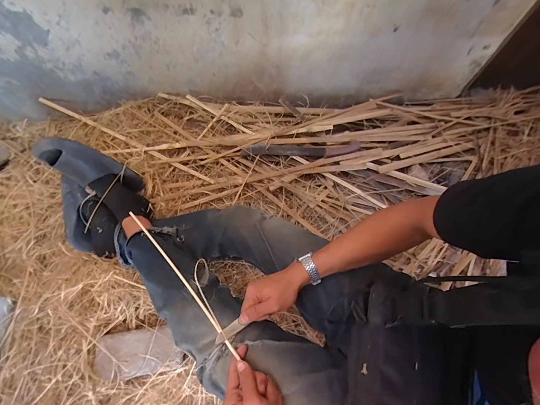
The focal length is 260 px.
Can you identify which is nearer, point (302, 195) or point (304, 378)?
point (304, 378)

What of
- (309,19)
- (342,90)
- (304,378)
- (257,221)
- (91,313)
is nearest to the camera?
(304,378)

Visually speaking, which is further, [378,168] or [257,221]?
[378,168]

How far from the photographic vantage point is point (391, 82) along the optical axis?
3.305 ft

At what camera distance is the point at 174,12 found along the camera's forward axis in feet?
2.479

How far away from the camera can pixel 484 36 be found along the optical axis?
2.865 feet

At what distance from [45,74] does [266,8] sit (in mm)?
784

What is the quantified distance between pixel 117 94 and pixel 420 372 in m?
1.184

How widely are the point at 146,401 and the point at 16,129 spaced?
44.07 inches

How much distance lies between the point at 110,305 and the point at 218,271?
0.976ft

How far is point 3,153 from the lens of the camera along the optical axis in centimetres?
98.1

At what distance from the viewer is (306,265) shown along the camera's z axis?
0.476m

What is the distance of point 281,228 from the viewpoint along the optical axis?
595 millimetres

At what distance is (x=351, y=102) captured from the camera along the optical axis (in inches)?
43.07

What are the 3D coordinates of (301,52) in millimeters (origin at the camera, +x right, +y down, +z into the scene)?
(106, -507, 880)

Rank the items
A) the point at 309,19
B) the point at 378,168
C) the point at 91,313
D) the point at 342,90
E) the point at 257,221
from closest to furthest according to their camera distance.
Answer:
the point at 257,221
the point at 91,313
the point at 309,19
the point at 378,168
the point at 342,90

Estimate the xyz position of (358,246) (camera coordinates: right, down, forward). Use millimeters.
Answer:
(158, 78, 464)

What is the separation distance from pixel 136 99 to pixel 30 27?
0.325 m

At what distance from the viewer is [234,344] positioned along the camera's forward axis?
435 millimetres

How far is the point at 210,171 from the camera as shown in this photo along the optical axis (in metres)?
0.904

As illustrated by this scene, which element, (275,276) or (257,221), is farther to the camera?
(257,221)

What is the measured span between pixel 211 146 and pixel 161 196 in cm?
23.6

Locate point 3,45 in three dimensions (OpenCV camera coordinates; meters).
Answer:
(-0.823, -0.483, 0.803)
